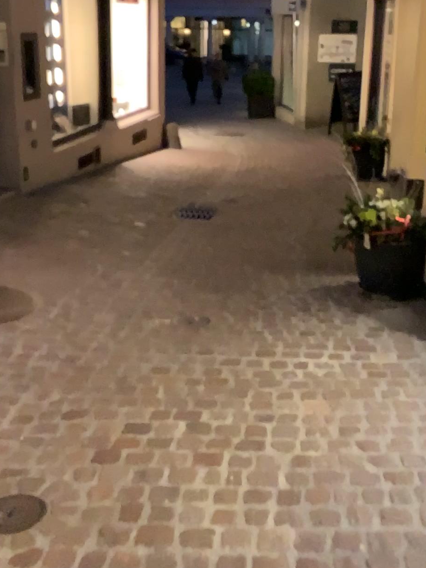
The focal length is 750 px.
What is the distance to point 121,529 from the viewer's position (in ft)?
7.39

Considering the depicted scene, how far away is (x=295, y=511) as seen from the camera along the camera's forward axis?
2.29 meters

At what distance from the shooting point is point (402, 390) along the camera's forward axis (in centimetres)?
308

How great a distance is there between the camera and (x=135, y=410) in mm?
2992

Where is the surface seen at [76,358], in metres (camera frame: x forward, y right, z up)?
(3.52, -0.63, -0.34)

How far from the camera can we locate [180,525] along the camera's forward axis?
7.40ft

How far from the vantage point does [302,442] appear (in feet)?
8.84

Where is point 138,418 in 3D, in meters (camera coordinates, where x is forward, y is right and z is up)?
(2.93, -0.29, -0.51)

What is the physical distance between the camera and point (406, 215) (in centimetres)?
426

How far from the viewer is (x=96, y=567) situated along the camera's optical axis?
2096 millimetres

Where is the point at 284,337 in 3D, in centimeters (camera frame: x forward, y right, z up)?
(373, 36, -27)

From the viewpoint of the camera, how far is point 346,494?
2.36 meters
